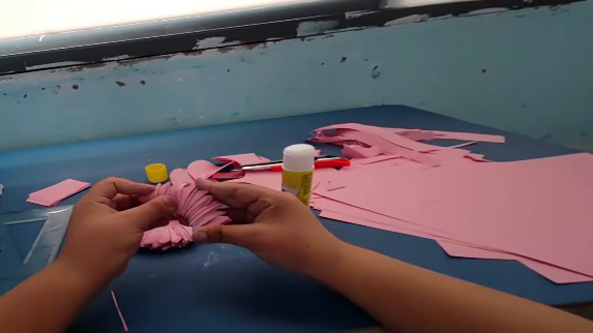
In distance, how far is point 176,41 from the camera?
2.136 feet

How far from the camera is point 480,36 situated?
913 mm

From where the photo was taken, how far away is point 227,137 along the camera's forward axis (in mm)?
762

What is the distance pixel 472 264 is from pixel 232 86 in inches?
24.35

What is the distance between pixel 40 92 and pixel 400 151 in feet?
2.320

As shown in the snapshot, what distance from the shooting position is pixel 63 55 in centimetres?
56.7

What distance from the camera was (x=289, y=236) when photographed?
0.240m

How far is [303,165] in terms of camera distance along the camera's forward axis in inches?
13.15

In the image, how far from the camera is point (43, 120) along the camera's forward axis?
61.6 cm

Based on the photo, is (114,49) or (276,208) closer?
(276,208)

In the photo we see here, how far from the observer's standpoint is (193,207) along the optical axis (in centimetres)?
25.5

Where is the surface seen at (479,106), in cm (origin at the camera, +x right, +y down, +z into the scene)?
(42.7, -19.6, 105.0)

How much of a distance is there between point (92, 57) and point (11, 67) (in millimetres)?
176

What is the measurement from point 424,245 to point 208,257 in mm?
199

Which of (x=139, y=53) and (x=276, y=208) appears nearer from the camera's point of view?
(x=276, y=208)

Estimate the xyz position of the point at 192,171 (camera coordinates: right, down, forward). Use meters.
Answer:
(-0.150, 0.009, 0.467)

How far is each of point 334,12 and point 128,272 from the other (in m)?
0.760

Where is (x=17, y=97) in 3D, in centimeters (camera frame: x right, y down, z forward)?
(-58.7, -20.9, 56.1)

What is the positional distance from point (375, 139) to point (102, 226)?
472 mm

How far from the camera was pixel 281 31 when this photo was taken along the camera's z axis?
0.727m
